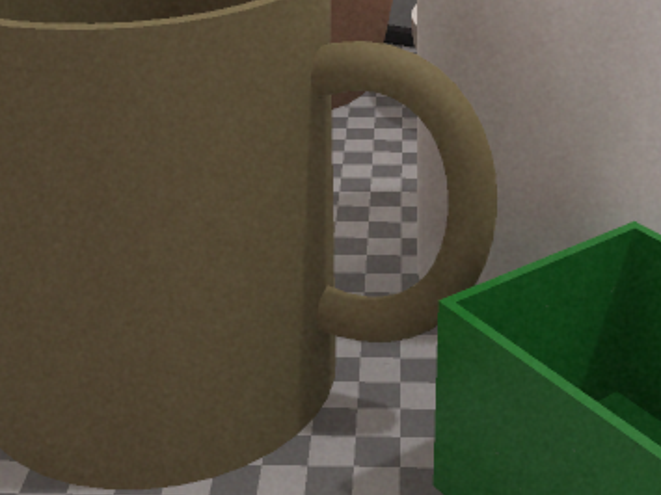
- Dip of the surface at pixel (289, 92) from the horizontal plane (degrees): 90
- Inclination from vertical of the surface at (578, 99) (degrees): 1
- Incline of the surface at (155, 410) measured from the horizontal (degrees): 90
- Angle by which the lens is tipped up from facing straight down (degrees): 60
